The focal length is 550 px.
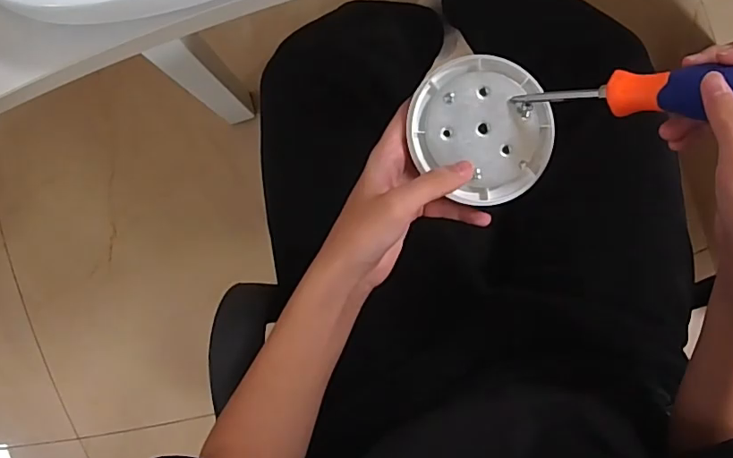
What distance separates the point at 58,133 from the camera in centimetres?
94.8

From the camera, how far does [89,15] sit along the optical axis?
217 millimetres

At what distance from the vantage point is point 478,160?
38.5 cm

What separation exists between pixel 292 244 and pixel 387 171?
0.190m

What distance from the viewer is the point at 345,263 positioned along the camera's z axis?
1.243 ft

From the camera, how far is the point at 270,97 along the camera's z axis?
0.554m

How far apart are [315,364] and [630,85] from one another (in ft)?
0.954

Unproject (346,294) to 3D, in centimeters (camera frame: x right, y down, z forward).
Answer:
(-1.4, 4.7, 39.2)

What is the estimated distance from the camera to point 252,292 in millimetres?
502

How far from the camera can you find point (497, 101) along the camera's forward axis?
0.379 m

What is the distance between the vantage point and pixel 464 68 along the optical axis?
0.380m

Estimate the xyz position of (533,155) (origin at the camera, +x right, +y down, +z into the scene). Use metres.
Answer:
(0.121, -0.052, 0.384)

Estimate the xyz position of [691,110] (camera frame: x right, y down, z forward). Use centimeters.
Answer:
(19.6, -6.8, 28.5)

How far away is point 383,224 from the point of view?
14.38 inches
